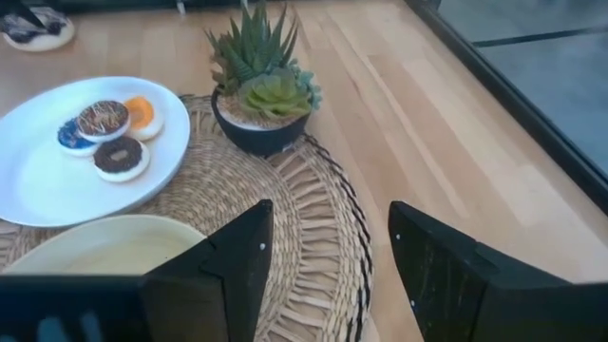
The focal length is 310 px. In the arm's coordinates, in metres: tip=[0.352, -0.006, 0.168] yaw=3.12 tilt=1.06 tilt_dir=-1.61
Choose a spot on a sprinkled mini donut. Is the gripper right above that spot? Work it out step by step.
Sprinkled mini donut: at (77, 146)
Spot straight below the gripper: (308, 337)
Offset right in the picture ≈ -0.233 m
Offset up in the picture ≈ 0.159 m
Picture right, in the arm's axes = (cos(yaw), sin(yaw)) = (cos(3.12), sin(3.12)) = (-1.000, 0.022)
Picture up, in the arm's axes = (-sin(yaw), cos(yaw)) = (-0.022, -1.000)
Move = offset right × picture right + offset up × picture up = -0.233 × (-1.000, 0.022) + 0.159 × (-0.022, -1.000) = (0.230, -0.164) m
Goal = tip + move = (0.352, -0.006) + (0.230, -0.164) = (0.582, -0.170) m
Distance to move = √(0.230² + (-0.164)²) = 0.282 m
Lined up (within 0.02 m)? 0.282 ≥ 0.02, so no
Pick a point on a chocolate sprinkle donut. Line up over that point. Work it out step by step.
Chocolate sprinkle donut: at (117, 156)
Spot straight below the gripper: (308, 337)
Offset right in the picture ≈ -0.190 m
Offset up in the picture ≈ 0.148 m
Picture right, in the arm's axes = (cos(yaw), sin(yaw)) = (cos(3.12), sin(3.12)) = (-1.000, 0.022)
Picture up, in the arm's axes = (-sin(yaw), cos(yaw)) = (-0.022, -1.000)
Move = offset right × picture right + offset up × picture up = -0.190 × (-1.000, 0.022) + 0.148 × (-0.022, -1.000) = (0.187, -0.152) m
Goal = tip + move = (0.352, -0.006) + (0.187, -0.152) = (0.539, -0.158) m
Distance to move = √(0.187² + (-0.152)²) = 0.241 m
Lined up before the move (within 0.02 m)? 0.241 ≥ 0.02, so no
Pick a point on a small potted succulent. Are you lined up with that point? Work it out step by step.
Small potted succulent: at (267, 95)
Spot straight below the gripper: (308, 337)
Offset right in the picture ≈ -0.044 m
Offset up in the picture ≈ 0.185 m
Picture right, in the arm's axes = (cos(yaw), sin(yaw)) = (cos(3.12), sin(3.12)) = (-1.000, 0.022)
Picture up, in the arm's axes = (-sin(yaw), cos(yaw)) = (-0.022, -1.000)
Move = offset right × picture right + offset up × picture up = -0.044 × (-1.000, 0.022) + 0.185 × (-0.022, -1.000) = (0.040, -0.186) m
Goal = tip + move = (0.352, -0.006) + (0.040, -0.186) = (0.392, -0.192) m
Distance to move = √(0.040² + (-0.186)²) = 0.190 m
Lined up (within 0.02 m)? 0.190 ≥ 0.02, so no
